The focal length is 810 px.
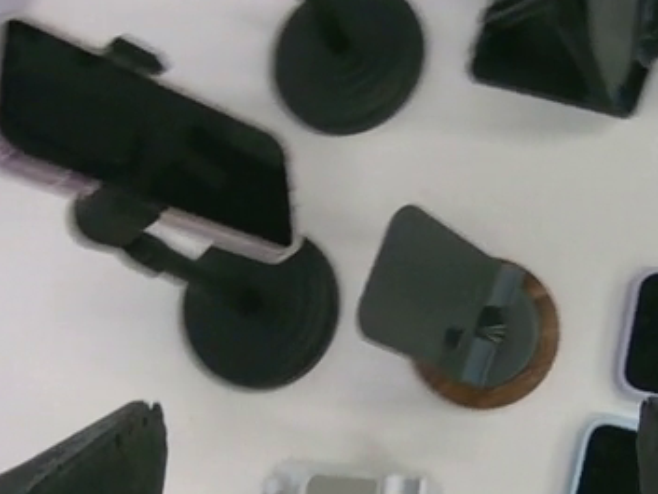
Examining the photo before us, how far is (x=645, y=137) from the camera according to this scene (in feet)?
1.582

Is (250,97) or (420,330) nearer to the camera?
(420,330)

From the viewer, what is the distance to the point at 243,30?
0.617 m

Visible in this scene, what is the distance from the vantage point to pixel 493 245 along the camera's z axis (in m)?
0.499

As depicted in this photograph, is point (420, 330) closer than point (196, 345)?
Yes

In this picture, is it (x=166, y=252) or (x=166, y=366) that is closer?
(x=166, y=252)

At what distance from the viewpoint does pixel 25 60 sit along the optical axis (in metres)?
0.335

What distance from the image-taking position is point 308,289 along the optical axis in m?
0.523

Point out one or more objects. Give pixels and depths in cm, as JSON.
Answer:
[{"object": "wood-based stand", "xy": [461, 321], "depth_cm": 41.7}]

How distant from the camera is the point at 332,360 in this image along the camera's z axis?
0.516 meters

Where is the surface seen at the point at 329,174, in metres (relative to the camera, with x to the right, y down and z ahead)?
(0.002, -0.048, 0.556)

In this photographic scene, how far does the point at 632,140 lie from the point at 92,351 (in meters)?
0.392

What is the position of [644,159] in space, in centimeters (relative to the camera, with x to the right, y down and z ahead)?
(19.2, -5.3, 47.8)

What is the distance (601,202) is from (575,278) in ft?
0.164

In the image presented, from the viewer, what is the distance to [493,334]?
465 millimetres

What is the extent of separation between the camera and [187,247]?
57.8 centimetres

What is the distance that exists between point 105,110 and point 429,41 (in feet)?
0.896

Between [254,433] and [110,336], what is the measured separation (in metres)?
0.134
